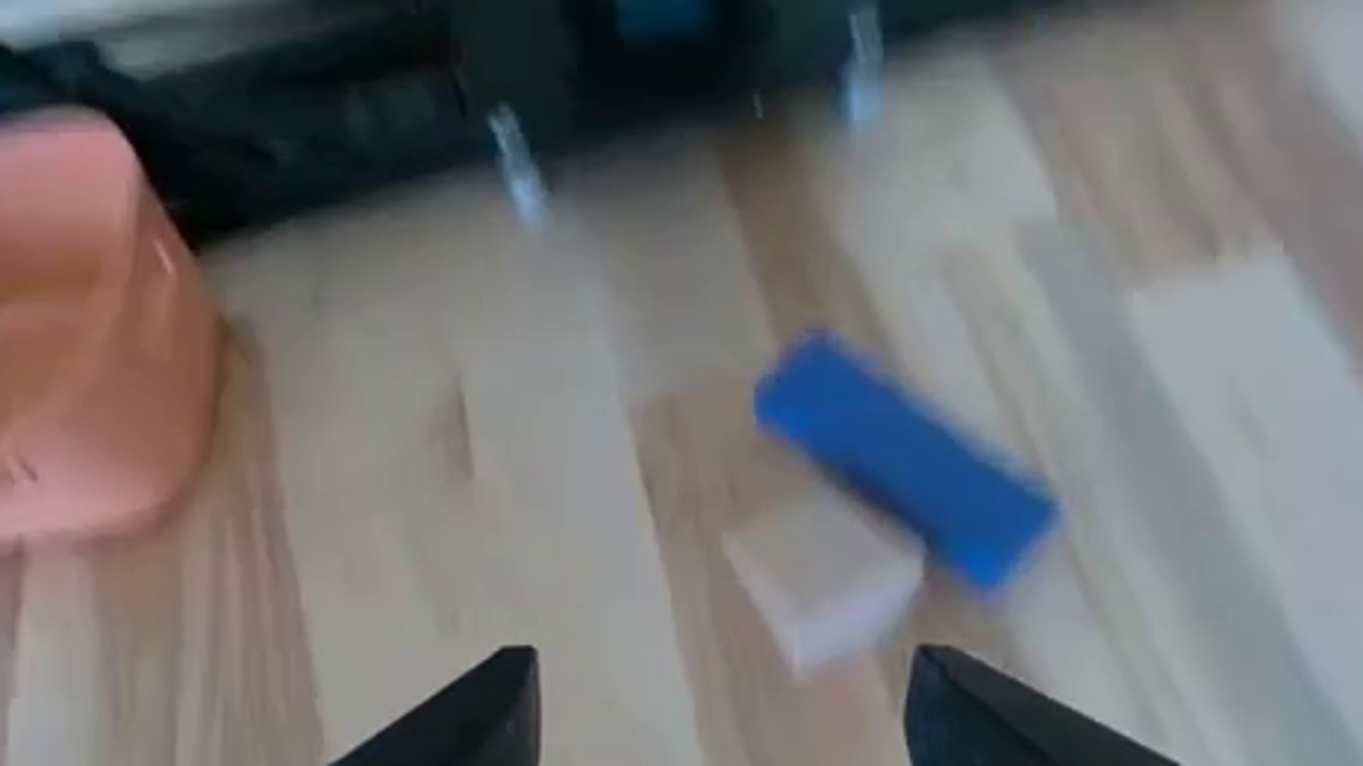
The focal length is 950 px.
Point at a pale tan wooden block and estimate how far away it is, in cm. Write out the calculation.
Location: (822, 584)
Edge pixels: (788, 496), (877, 642)
Size in the image = √((877 − 788)² + (642 − 496)²) = 171 px
Real size ≈ 4.3 cm
Distance = focal length × real size / size in the image = 950 × 4.3 / 171 = 23.9 cm
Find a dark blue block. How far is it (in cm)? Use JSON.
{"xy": [905, 458], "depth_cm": 23.9}
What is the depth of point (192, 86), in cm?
31.5
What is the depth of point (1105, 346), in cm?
26.4
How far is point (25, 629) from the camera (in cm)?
28.7
